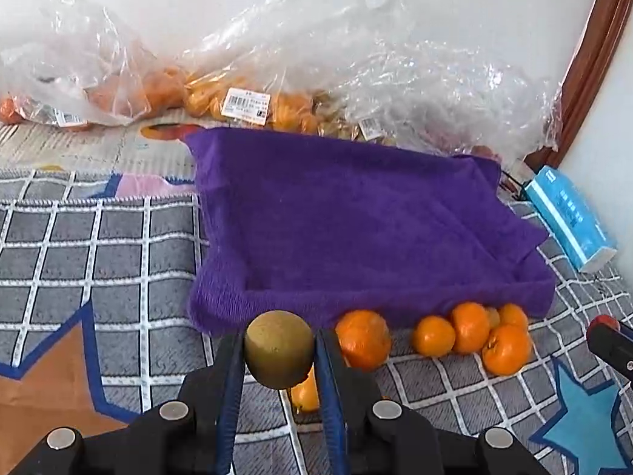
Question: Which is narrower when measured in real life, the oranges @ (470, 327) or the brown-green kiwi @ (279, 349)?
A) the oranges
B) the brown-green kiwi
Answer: B) the brown-green kiwi

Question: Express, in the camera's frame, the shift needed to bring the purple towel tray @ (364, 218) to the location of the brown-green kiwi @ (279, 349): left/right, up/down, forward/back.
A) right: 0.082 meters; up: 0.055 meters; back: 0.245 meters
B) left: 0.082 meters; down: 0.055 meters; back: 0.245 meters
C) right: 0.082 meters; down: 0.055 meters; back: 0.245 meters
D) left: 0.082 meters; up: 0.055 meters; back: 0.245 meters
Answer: B) left: 0.082 meters; down: 0.055 meters; back: 0.245 meters

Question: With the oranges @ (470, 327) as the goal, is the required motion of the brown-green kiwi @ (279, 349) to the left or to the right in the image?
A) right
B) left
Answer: A) right

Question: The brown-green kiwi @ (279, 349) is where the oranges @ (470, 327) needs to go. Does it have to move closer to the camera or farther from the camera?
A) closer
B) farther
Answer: A) closer

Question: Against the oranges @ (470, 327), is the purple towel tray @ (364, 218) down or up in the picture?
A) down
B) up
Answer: B) up

